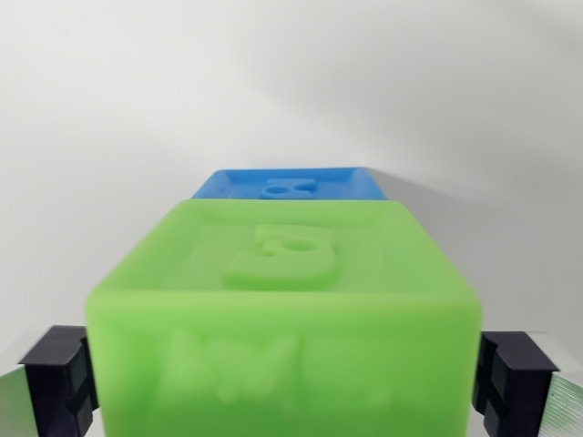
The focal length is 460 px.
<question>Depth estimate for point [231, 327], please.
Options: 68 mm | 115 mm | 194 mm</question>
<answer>68 mm</answer>
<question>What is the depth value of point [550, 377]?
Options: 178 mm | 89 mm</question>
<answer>89 mm</answer>
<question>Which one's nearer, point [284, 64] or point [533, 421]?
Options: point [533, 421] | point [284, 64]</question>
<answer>point [533, 421]</answer>
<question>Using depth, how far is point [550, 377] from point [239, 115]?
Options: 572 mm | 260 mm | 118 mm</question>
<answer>118 mm</answer>
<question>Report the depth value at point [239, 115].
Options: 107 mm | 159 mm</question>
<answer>159 mm</answer>
